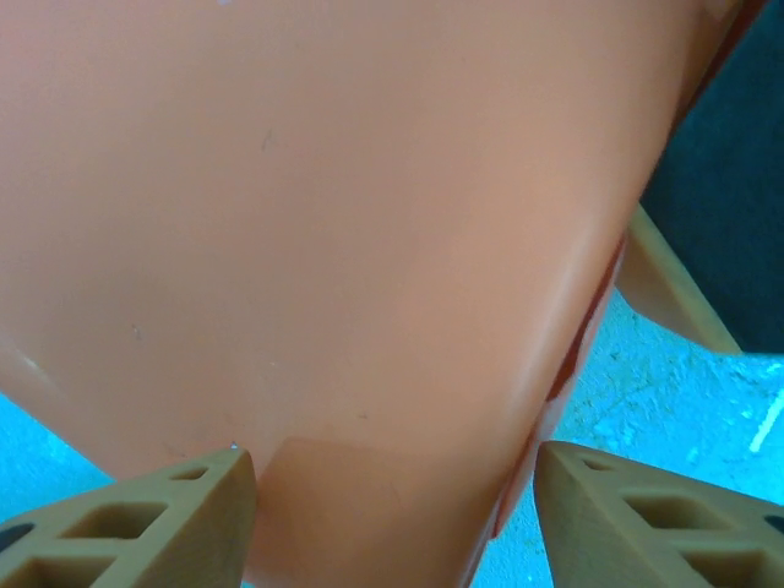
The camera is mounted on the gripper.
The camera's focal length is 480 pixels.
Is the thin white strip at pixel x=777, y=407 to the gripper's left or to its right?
right
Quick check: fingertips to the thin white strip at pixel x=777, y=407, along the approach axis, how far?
3.7 cm
